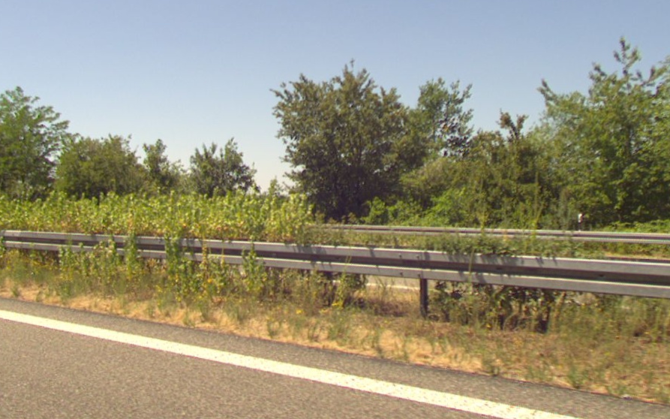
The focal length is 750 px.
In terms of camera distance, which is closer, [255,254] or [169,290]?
[255,254]

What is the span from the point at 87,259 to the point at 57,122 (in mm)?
47977

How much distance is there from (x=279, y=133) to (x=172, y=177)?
16.8m

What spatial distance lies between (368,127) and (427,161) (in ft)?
10.7

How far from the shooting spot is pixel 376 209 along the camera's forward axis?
1338 inches

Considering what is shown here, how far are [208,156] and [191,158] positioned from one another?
3.47 feet

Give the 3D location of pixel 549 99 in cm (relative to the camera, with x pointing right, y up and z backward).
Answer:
(864, 439, -3148)

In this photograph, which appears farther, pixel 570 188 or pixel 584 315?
pixel 570 188

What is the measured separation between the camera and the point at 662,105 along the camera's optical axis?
2884 centimetres

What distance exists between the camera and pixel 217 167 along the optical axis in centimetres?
4361

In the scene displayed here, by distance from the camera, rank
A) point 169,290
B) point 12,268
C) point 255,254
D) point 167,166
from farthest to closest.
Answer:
point 167,166, point 12,268, point 169,290, point 255,254

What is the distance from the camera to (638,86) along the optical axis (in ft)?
101

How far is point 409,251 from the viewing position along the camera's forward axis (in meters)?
8.38

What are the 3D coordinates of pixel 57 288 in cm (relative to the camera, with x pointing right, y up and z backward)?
(-421, -117, -1102)

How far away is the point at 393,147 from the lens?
117 feet

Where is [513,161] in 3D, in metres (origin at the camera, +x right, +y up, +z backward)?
(7.38, 1.97, -32.29)

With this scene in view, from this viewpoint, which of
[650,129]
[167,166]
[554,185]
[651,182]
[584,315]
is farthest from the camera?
[167,166]

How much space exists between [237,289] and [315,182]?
2477 cm

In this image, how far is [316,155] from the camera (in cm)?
3611

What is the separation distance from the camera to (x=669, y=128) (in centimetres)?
2717

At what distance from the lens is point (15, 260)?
1343cm

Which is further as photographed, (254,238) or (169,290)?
(169,290)

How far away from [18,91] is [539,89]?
3919cm
